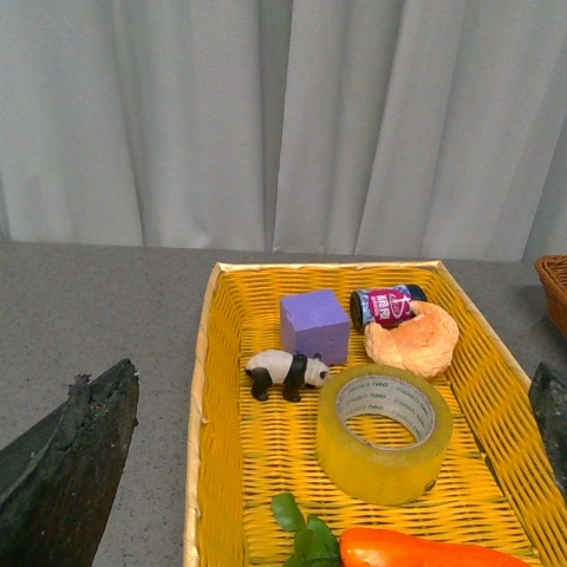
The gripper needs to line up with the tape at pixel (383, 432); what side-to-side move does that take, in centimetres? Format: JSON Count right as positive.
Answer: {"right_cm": 7.9}
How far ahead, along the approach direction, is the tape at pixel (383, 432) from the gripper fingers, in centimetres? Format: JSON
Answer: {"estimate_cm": 23.0}
